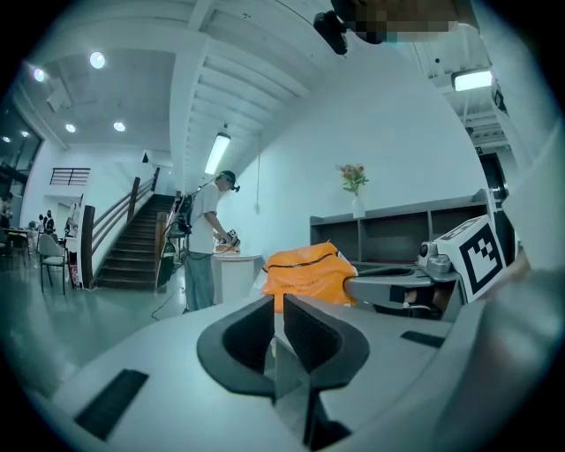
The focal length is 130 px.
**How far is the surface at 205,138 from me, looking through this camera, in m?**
Roughly 1.89 m.

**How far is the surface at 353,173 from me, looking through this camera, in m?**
Roughly 0.60 m.

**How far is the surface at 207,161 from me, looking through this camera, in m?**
Roughly 2.10 m.

